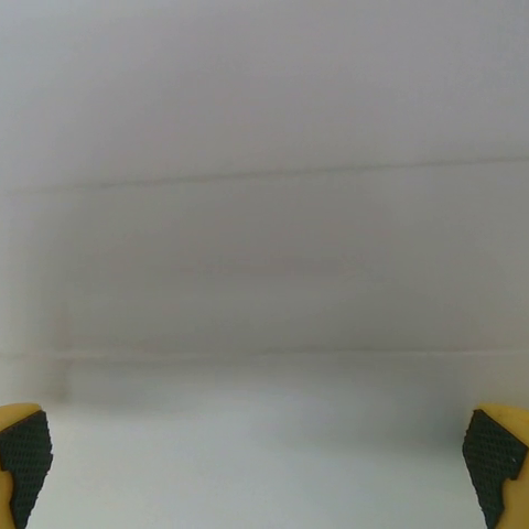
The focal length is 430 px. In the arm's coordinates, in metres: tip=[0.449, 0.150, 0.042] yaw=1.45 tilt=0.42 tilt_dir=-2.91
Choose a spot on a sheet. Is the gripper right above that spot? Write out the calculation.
Sheet: pixel (272, 254)
Where the gripper would land: (269, 385)
Gap right in the picture ≈ 0.001 m
Gap up in the picture ≈ 0.035 m
Picture right, in the arm's axes = (cos(yaw), sin(yaw)) = (cos(1.45), sin(1.45)) = (0.121, 0.993)
Picture up, in the arm's axes = (-sin(yaw), cos(yaw)) = (-0.993, 0.121)
Move = gap right · picture right + gap up · picture up = 0.001 · (0.121, 0.993) + 0.035 · (-0.993, 0.121) = (-0.035, 0.005) m
New position = tip + move = (0.449, 0.150) + (-0.035, 0.005) = (0.414, 0.155) m
Distance to move = √((-0.035)² + 0.005²) = 0.035 m
Lined up (within 0.02 m)? 0.035 ≥ 0.02, so no
